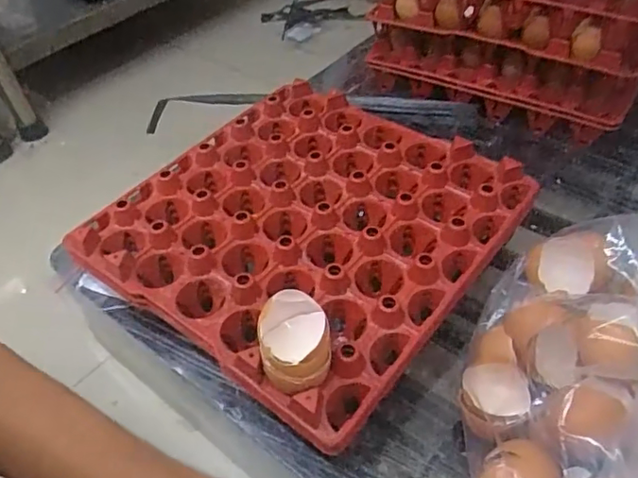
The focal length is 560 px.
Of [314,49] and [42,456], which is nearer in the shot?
[42,456]

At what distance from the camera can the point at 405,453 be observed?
0.370m

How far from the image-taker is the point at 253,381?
0.361m

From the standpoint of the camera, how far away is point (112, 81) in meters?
0.974

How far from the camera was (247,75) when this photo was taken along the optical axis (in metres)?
1.059

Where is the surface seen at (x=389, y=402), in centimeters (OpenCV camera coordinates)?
(5.1, 11.8, 40.2)

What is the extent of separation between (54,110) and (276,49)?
403mm

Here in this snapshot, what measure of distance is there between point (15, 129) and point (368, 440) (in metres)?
0.829

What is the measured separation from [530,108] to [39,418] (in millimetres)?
528

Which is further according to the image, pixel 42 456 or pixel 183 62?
pixel 183 62

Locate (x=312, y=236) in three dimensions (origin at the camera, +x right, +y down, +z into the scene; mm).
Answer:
(-5, -2, 446)

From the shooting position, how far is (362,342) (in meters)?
0.384

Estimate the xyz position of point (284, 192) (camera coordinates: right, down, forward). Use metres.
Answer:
(-0.029, -0.040, 0.475)

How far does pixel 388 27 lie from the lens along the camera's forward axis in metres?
0.615

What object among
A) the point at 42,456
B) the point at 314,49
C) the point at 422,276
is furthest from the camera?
the point at 314,49

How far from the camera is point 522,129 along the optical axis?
1.965ft

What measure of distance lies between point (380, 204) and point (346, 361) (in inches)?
6.02

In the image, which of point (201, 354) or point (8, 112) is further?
point (8, 112)

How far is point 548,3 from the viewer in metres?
0.500

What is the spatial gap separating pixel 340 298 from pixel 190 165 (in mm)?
206

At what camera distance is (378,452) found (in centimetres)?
37.5

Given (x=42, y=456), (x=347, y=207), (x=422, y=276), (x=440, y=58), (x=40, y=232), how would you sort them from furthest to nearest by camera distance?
(x=40, y=232) > (x=440, y=58) > (x=347, y=207) > (x=422, y=276) > (x=42, y=456)

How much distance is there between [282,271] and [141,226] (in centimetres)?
13.6
